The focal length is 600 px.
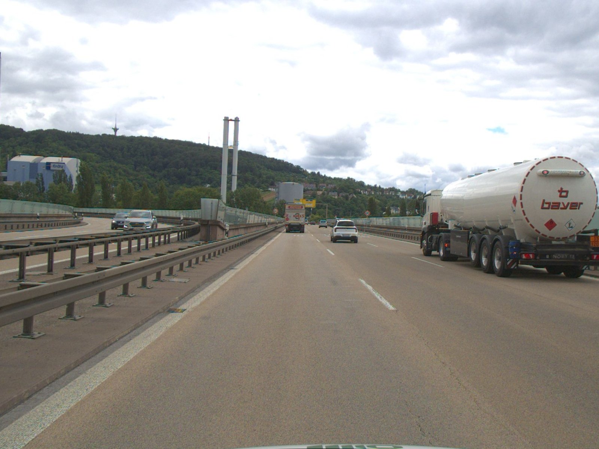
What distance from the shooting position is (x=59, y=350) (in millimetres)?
6760

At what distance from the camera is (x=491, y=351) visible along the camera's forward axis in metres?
7.20

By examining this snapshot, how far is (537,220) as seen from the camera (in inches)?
634

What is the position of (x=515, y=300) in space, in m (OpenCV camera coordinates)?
(4.34, 1.46, 12.00)

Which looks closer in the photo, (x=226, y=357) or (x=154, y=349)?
(x=226, y=357)

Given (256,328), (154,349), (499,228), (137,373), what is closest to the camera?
(137,373)

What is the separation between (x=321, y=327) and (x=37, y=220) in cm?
5201

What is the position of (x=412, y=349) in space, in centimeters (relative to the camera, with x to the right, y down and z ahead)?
(136, 145, 728)

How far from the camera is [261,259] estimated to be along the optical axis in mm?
23668

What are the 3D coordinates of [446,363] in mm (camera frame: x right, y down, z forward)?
(1615, 1449, 6577)

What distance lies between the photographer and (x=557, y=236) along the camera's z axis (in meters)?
16.1

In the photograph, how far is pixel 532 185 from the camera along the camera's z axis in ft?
53.1

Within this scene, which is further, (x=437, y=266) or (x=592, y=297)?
(x=437, y=266)

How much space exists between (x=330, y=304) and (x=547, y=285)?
7.00 metres

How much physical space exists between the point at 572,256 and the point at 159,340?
12158 millimetres

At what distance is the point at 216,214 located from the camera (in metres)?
30.3

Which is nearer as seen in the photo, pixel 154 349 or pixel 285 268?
pixel 154 349

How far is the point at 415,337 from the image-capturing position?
8.09m

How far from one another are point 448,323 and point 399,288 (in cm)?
470

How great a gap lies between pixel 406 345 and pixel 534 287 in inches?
334

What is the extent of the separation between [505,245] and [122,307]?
1177 centimetres

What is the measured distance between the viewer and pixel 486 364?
6.51 meters

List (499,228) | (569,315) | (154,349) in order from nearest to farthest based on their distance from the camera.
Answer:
(154,349)
(569,315)
(499,228)
